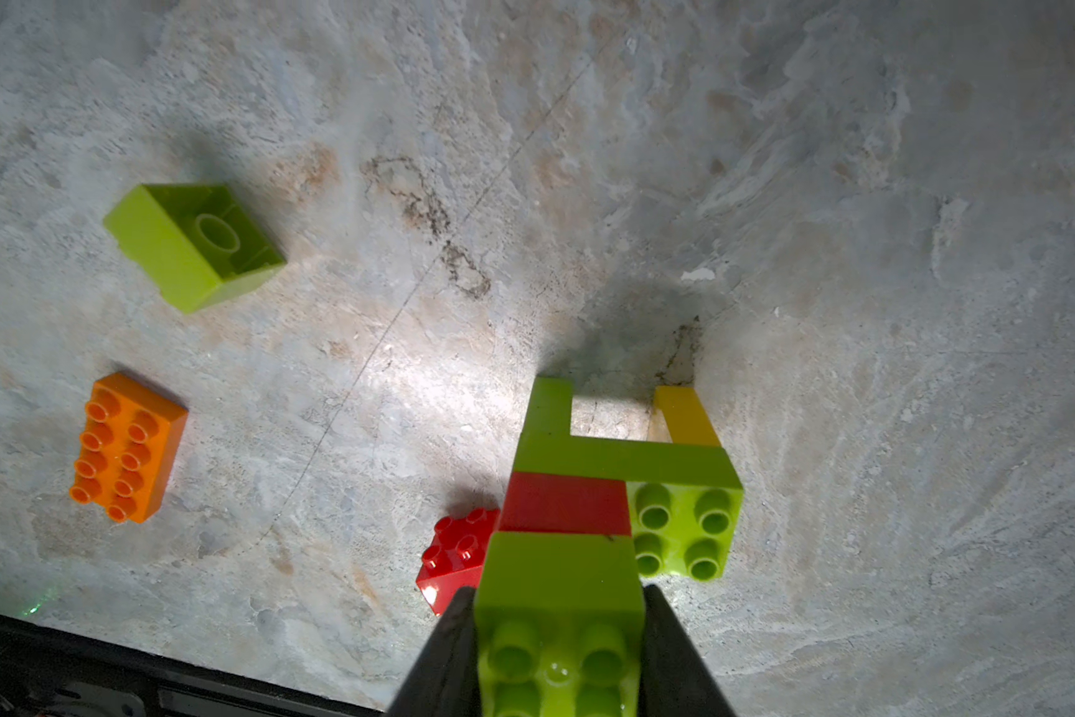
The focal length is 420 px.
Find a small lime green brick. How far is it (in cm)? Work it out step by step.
Pixel: (185, 229)
Edge pixels: (149, 274), (238, 204)
Size in the image = √((238 - 149)² + (274 - 204)²) = 113 px
True size ≈ 3.5 cm
Distance = focal length × true size / size in the image = 420 × 3.5 / 113 = 13.0 cm
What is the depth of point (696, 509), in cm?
11.7
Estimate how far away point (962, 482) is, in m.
0.181
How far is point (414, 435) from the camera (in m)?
0.181
